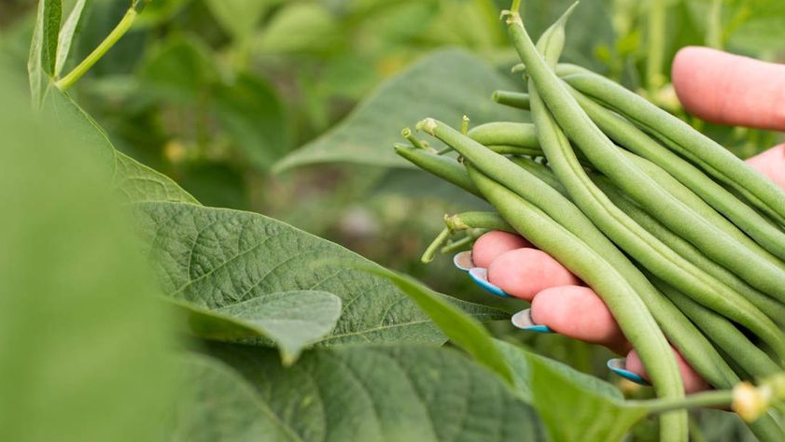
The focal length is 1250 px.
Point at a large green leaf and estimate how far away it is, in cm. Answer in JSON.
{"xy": [277, 267], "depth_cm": 31.4}
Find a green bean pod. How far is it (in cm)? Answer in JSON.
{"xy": [604, 249], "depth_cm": 39.2}
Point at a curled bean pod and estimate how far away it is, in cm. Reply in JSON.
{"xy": [606, 291], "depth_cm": 37.7}
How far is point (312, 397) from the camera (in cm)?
26.5
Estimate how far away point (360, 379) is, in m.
0.265
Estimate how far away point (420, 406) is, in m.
0.262
